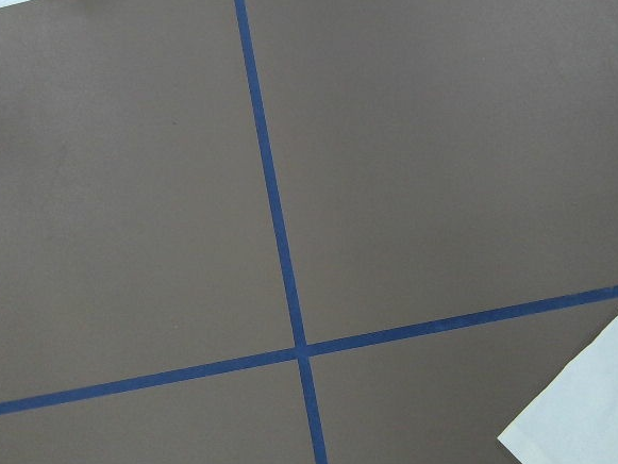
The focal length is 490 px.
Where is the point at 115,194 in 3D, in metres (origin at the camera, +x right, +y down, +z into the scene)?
(-0.182, -0.036, 0.465)

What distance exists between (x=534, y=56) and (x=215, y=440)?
1.467 ft

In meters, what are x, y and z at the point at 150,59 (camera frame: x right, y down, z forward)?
(-0.157, -0.171, 0.488)

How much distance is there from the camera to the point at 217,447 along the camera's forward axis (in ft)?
1.37

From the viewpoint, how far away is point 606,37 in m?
0.46

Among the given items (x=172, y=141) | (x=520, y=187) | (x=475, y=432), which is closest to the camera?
(x=475, y=432)

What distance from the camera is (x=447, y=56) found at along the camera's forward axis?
0.47m

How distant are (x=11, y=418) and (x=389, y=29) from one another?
497 millimetres

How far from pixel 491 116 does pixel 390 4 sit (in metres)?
0.15

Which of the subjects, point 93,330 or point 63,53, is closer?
point 93,330

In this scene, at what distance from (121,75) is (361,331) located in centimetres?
33.8

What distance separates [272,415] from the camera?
418 millimetres

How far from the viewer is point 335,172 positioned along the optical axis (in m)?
0.45

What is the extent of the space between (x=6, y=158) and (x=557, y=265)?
1.707 ft

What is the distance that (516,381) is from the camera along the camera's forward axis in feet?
1.34

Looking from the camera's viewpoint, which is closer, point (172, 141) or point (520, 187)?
point (520, 187)

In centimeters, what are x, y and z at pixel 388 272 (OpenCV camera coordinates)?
(7.0, 3.6, 43.3)

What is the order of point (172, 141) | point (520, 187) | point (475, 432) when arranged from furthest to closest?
1. point (172, 141)
2. point (520, 187)
3. point (475, 432)

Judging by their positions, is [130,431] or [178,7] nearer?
[130,431]

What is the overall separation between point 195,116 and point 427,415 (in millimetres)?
340

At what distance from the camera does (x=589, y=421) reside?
39.9cm

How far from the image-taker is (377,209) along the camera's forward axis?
0.44 metres

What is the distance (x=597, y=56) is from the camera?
0.46 metres
